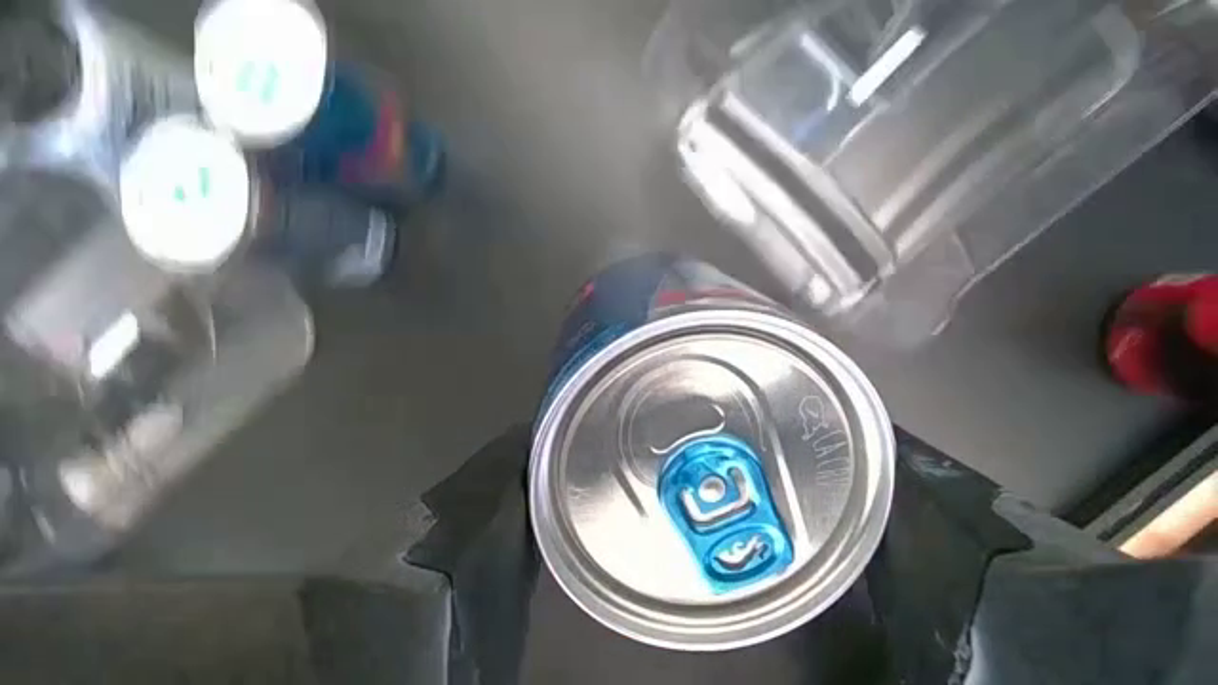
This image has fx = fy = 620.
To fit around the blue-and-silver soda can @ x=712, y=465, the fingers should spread 5cm.
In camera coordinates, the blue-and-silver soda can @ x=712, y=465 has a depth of 8cm.
